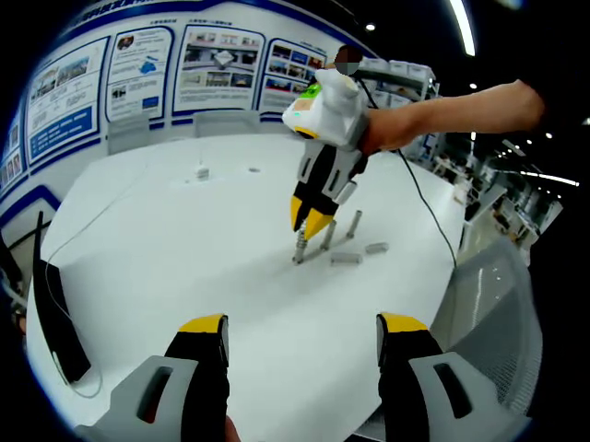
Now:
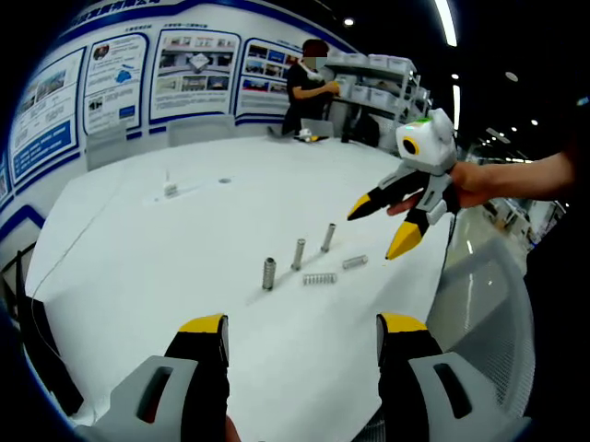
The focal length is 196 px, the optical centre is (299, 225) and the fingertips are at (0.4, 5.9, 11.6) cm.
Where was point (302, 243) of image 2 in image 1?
[334, 224]
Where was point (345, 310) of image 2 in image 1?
[365, 293]
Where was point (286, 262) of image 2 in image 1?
[315, 242]
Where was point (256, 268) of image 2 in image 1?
[286, 243]
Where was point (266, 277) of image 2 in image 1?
[297, 250]
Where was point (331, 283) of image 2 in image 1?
[356, 263]
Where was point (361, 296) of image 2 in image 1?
[381, 281]
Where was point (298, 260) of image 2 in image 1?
[327, 240]
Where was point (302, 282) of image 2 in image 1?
[330, 260]
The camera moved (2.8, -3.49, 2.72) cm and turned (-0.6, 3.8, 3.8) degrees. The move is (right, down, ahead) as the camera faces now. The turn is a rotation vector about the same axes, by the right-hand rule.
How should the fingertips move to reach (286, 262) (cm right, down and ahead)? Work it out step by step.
Same point in image 1: (315, 242)
Lens distortion: small
Corrected for the turn = (315, 242) rotated by (0.6, -3.8, -3.8) degrees = (303, 239)
Parallax in y = 239 − 262 = -23 px
Pixels from centre = 239 − 225 = 14 px
Depth = (focal length × move down − pixels from centre × move ahead) / parallax = (196 × (-3.49) − 14 × 2.72) / (-23) = (-684.04 − 38.08) / (-23) = -722.12 / (-23) = 31.4 cm
Right of the camera ≈ -2.1 cm
Down from the camera ≈ 6.1 cm
Offset = (right, down, depth) − fingertips = (-2.1, 6.1, 31.4) − (0.4, 5.9, 11.6) = (-2.5, 0.2, 19.8) cm
Between the fingers? no
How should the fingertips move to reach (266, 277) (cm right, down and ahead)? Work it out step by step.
Same point in image 1: (297, 250)
Lens distortion: small
Corrected for the turn = (297, 250) rotated by (0.6, -3.8, -3.8) degrees = (286, 248)
Parallax in y = 248 − 277 = -29 px
Pixels from centre = 248 − 225 = 23 px
Depth = (focal length × move down − pixels from centre × move ahead) / parallax = (196 × (-3.49) − 23 × 2.72) / (-29) = (-684.04 − 62.56) / (-29) = -746.6 / (-29) = 25.7 cm
Right of the camera ≈ -4.4 cm
Down from the camera ≈ 7.2 cm
Offset = (right, down, depth) − fingertips = (-4.4, 7.2, 25.7) − (0.4, 5.9, 11.6) = (-4.8, 1.3, 14.1) cm
Between the fingers? no
